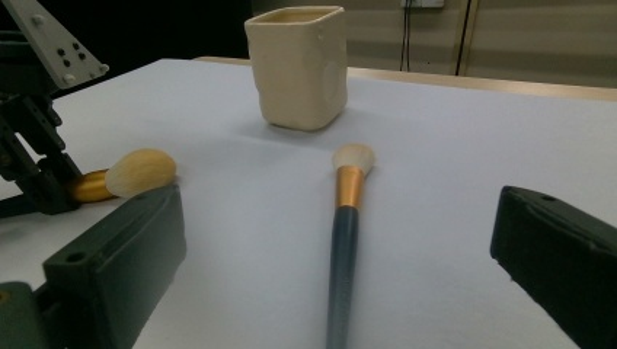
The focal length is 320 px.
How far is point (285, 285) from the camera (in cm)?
18.7
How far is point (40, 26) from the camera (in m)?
0.204
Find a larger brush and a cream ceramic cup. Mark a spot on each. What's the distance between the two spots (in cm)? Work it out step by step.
Larger brush: pixel (354, 156), depth ≈ 25.7 cm
Cream ceramic cup: pixel (296, 37), depth ≈ 27.5 cm
Offset across the image ≈ 11.6 cm
Depth offset = 27.5 - 25.7 = 1.8 cm
Straight-line distance = sqrt(offset across the image^2 + depth offset^2) = sqrt(11.6^2 + 1.8^2) = 11.7 cm
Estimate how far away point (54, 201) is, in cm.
25.3
